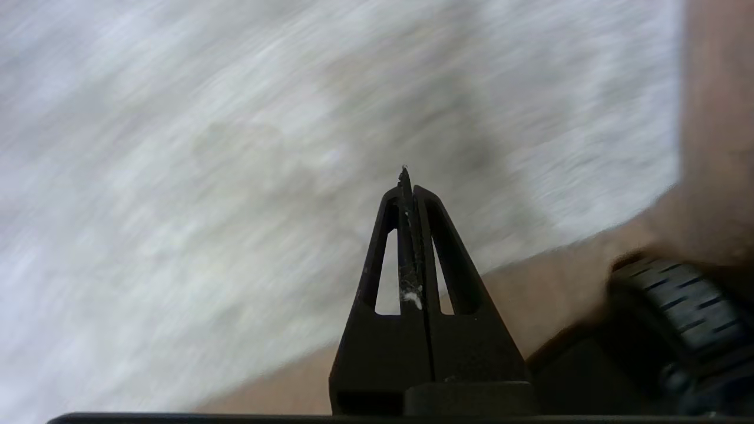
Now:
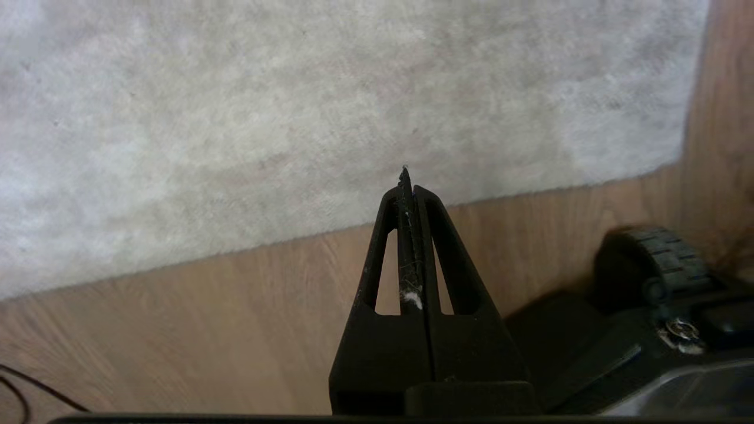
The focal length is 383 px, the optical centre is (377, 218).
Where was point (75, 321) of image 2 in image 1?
out of view
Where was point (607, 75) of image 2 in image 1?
[570, 133]
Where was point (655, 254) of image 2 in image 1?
[670, 307]
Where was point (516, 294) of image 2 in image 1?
[530, 341]
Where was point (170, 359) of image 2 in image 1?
out of view
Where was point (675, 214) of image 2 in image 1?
[686, 225]
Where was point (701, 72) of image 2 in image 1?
[685, 83]
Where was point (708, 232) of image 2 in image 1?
[730, 229]
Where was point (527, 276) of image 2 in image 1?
[537, 324]
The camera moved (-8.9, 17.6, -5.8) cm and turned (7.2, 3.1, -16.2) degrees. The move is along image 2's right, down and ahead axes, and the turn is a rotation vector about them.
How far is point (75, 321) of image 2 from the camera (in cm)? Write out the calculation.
In image 1: out of view, so can't triangulate
Depth ≈ 57.0 cm
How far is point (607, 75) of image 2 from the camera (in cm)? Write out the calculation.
In image 1: (570, 133)
Lens distortion: small
Without the rotation = (570, 133) rotated by (-7.2, -3.1, 16.2) degrees = (552, 235)
Parallax in y = 235 − 75 = 160 px
Pixels from centre = 235 − 218 = 17 px
Depth = (focal length × move down − pixels from centre × move ahead) / parallax = (383 × 17.6 − 17 × (-5.8)) / 160 = (6740.8 − (-98.6)) / 160 = 6839.4 / 160 = 42.7 cm
